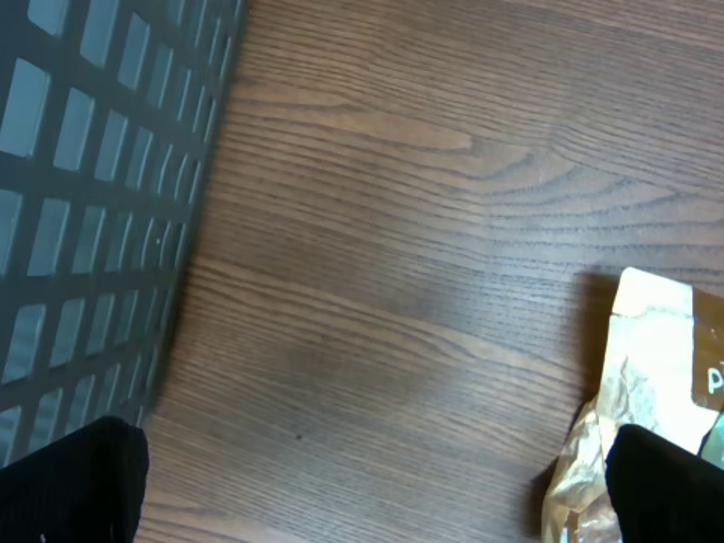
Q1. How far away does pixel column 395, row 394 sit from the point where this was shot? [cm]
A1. roughly 31.7 cm

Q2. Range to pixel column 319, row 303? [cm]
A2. roughly 32.1 cm

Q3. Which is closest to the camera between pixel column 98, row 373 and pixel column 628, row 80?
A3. pixel column 98, row 373

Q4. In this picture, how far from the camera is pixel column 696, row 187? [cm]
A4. roughly 29.9 cm

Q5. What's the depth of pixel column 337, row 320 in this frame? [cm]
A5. roughly 32.0 cm

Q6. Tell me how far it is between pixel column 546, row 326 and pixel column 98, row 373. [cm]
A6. roughly 25.1 cm

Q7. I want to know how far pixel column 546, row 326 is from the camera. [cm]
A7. roughly 30.8 cm

